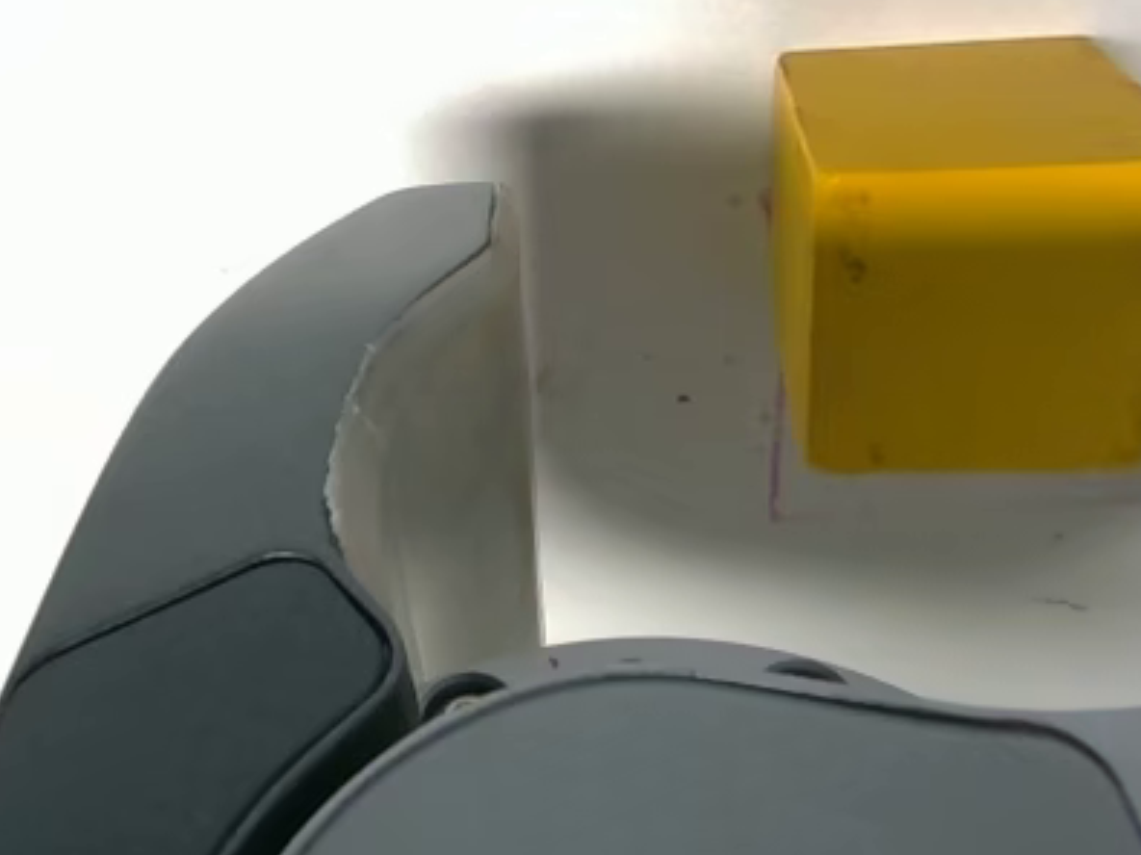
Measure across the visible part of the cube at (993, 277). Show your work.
Actual span ≈ 5.5 cm
Opposite edges: (992, 473), (996, 40)
Apparent span = √((996 − 992)² + (473 − 40)²) = 433 px
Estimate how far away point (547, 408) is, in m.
0.185
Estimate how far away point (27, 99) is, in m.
0.167
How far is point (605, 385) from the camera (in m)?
0.182
